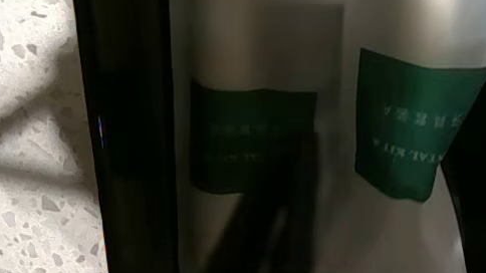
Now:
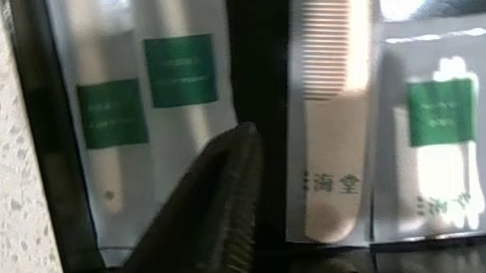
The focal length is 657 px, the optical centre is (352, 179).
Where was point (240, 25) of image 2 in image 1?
out of view
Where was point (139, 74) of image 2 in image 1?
[326, 96]
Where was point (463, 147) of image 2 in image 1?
out of view
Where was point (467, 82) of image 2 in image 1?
out of view
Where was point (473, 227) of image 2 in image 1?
out of view
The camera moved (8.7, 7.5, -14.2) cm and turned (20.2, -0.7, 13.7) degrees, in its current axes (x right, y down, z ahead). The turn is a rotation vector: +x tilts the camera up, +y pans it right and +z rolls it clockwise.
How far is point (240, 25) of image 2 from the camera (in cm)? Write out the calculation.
Same point in image 1: out of view, so can't triangulate
Depth ≈ 27.4 cm
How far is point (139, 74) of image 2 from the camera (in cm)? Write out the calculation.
Same point in image 1: (326, 96)
Lens distortion: small
With the camera's turn undone = (326, 96) rotated by (-20.2, 0.7, -13.7) degrees = (343, 336)
Parallax in y = 336 - 74 = 262 px
Pixels from centre = 336 - 179 = 157 px
Depth = (focal length · move down - pixels from centre · move ahead) / parallax = (657 · 7.5 - 157 · (-14.2)) / 262 = (4927.5 - (-2229.4)) / 262 = 7156.9 / 262 = 27.3 cm
